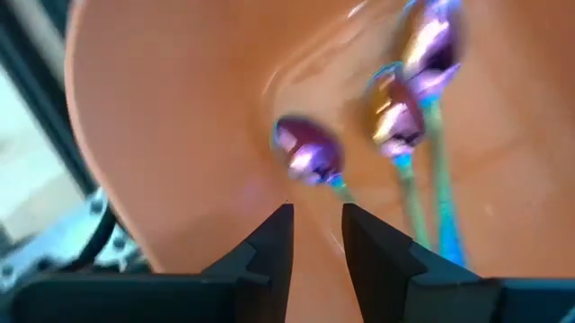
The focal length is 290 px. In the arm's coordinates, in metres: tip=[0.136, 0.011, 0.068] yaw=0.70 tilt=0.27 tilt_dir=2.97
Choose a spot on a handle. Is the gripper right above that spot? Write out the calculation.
Handle: at (402, 161)
Spot straight below the gripper: (327, 178)
Offset right in the picture ≈ 0.046 m
Offset up in the picture ≈ 0.011 m
Picture right, in the arm's axes = (cos(yaw), sin(yaw)) = (cos(0.70), sin(0.70)) = (0.765, 0.644)
Picture up, in the arm's axes = (-sin(yaw), cos(yaw)) = (-0.644, 0.765)
Move = offset right × picture right + offset up × picture up = 0.046 × (0.765, 0.644) + 0.011 × (-0.644, 0.765) = (0.028, 0.038) m
Goal = tip + move = (0.136, 0.011) + (0.028, 0.038) = (0.164, 0.049) m
Length of the move = √(0.028² + 0.038²) = 0.047 m
Lined up (within 0.02 m)? 0.047 ≥ 0.02, so no
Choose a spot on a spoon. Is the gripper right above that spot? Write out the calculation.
Spoon: at (308, 147)
Spot straight below the gripper: (327, 178)
Offset right in the picture ≈ -0.011 m
Offset up in the picture ≈ 0.020 m
Picture right, in the arm's axes = (cos(yaw), sin(yaw)) = (cos(0.70), sin(0.70)) = (0.765, 0.644)
Picture up, in the arm's axes = (-sin(yaw), cos(yaw)) = (-0.644, 0.765)
Move = offset right × picture right + offset up × picture up = -0.011 × (0.765, 0.644) + 0.020 × (-0.644, 0.765) = (-0.021, 0.008) m
Goal = tip + move = (0.136, 0.011) + (-0.021, 0.008) = (0.115, 0.019) m
Length of the move = √((-0.021)² + 0.008²) = 0.022 m
Lined up (within 0.02 m)? 0.022 ≥ 0.02, so no
